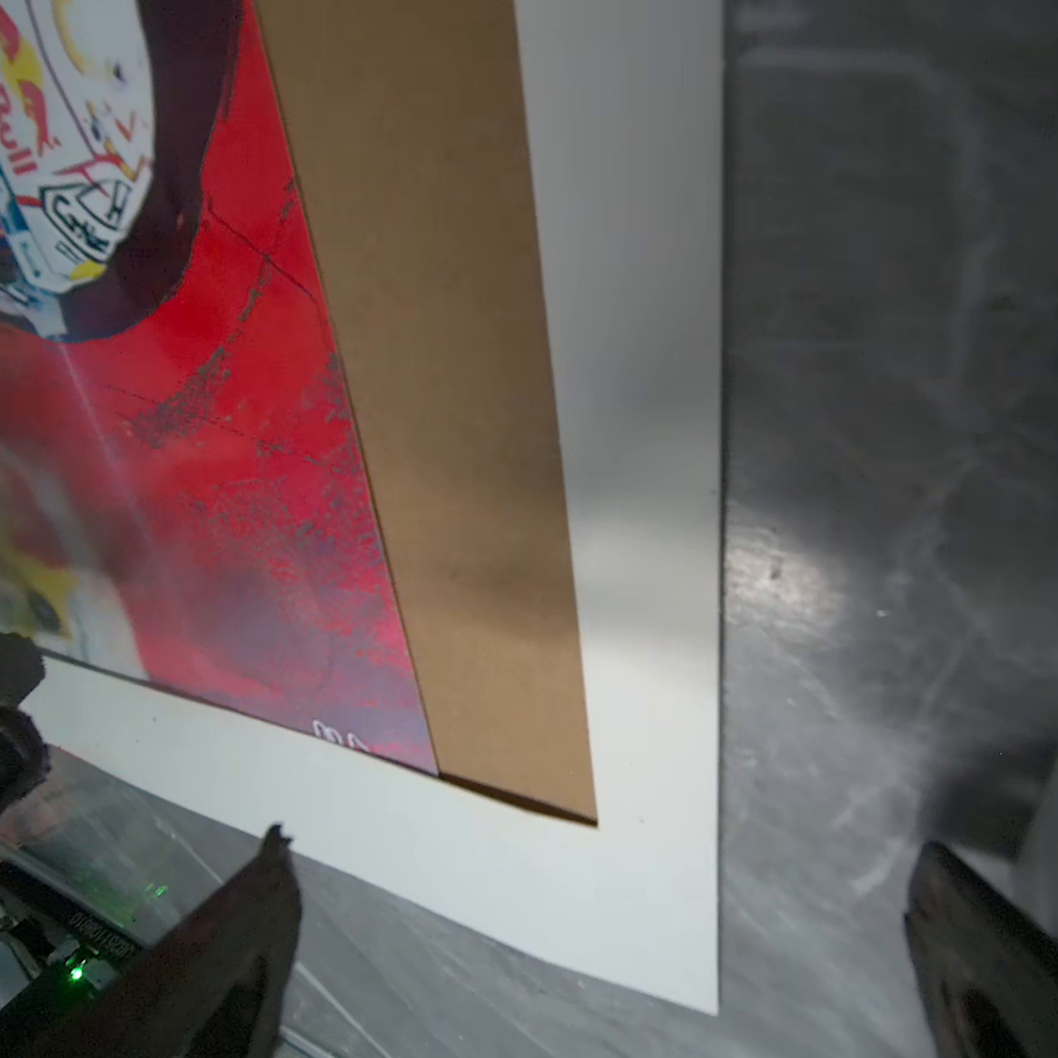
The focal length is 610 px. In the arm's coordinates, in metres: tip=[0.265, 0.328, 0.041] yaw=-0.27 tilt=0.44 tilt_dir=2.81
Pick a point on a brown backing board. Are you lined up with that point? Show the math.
Brown backing board: at (399, 77)
Going straight down, the gripper lands at: (651, 755)
Error right in the image ≈ -0.040 m
Error up in the image ≈ 0.102 m
Image right, in the arm's axes = (cos(yaw), sin(yaw)) = (cos(-0.27), sin(-0.27)) = (0.964, -0.267)
Image up, in the arm's axes = (-sin(yaw), cos(yaw)) = (0.267, 0.964)
Move = error right × image right + error up × image up = -0.040 × (0.964, -0.267) + 0.102 × (0.267, 0.964) = (-0.011, 0.109) m
New position = tip + move = (0.265, 0.328) + (-0.011, 0.109) = (0.254, 0.437) m
Length of the move = √((-0.011)² + 0.109²) = 0.110 m
Lined up (within 0.02 m)? 0.110 ≥ 0.02, so no
